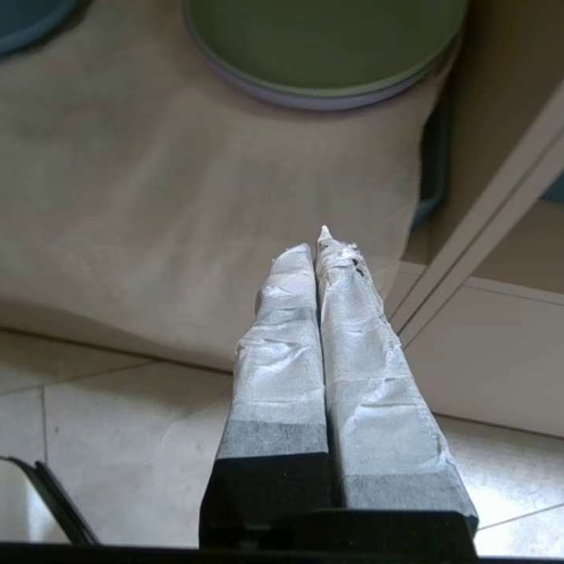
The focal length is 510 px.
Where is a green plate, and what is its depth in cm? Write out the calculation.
Position in the image: (318, 38)
Endpoints: (202, 48), (444, 48)
Span in the image = 444 - 202 = 242 px
Actual span ≈ 16.3 cm
Depth = focal length * actual span / span in the image = 510 * 16.3 / 242 = 34.4 cm
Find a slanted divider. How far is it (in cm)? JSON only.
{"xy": [522, 181], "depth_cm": 29.1}
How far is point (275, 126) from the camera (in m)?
0.343
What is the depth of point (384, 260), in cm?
38.9
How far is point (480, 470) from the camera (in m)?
0.730
